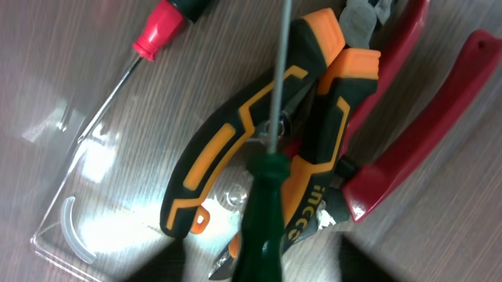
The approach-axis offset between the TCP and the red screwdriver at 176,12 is 5.0 cm.
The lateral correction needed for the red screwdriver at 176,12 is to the left.
